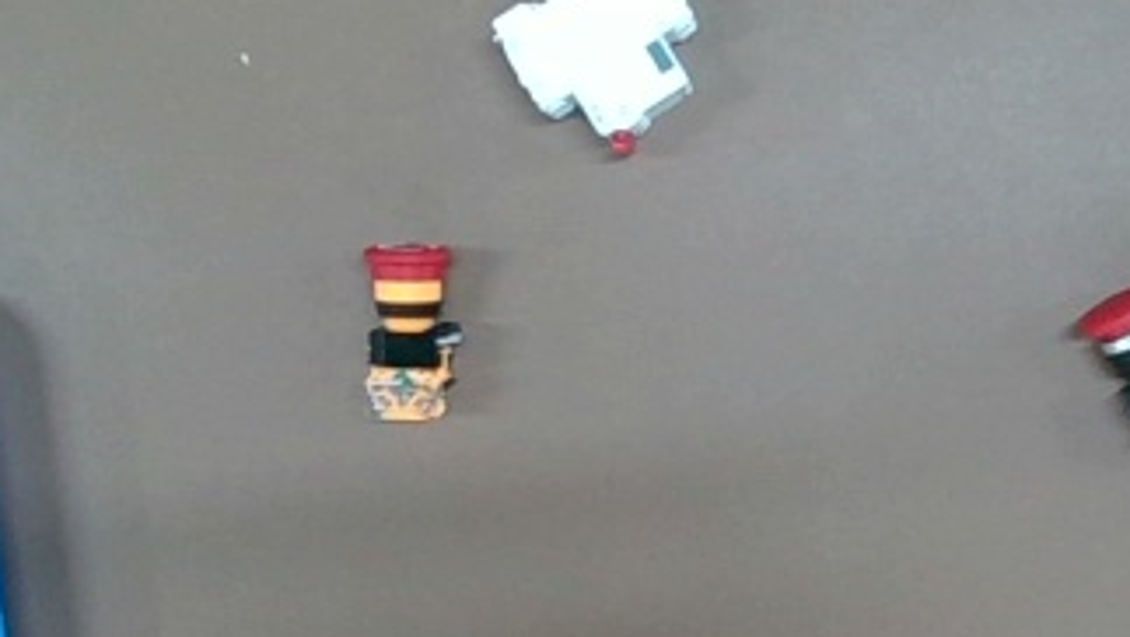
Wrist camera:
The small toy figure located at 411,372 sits 598 millimetres from the camera.
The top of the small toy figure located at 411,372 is 31 millimetres above the tabletop.
